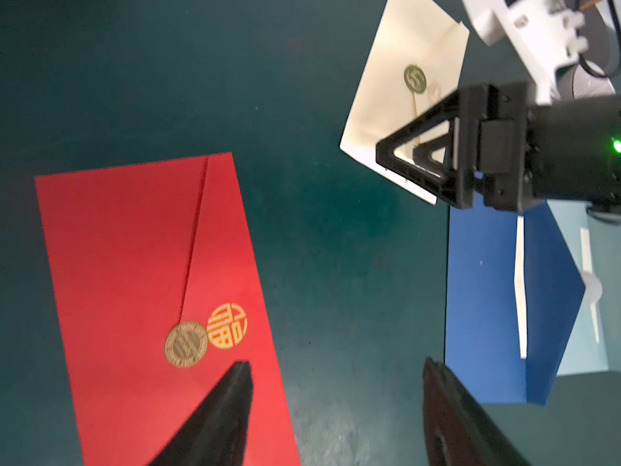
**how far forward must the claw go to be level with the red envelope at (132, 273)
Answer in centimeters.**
8.9 cm

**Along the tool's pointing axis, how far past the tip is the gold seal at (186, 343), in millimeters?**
74 mm

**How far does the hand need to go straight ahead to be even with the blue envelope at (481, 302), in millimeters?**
170 mm

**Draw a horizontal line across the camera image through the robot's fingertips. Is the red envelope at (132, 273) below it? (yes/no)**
no

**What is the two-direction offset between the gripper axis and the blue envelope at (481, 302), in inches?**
right: 5.5 in, down: 5.1 in

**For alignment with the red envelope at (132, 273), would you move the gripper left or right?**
left

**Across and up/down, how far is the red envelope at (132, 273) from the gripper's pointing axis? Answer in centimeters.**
left: 12.7 cm, down: 3.2 cm

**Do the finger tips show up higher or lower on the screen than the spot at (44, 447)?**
higher

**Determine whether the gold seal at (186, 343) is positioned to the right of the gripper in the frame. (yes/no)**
no

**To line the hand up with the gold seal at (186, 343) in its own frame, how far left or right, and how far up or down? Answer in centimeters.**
left: 9.7 cm, down: 7.2 cm

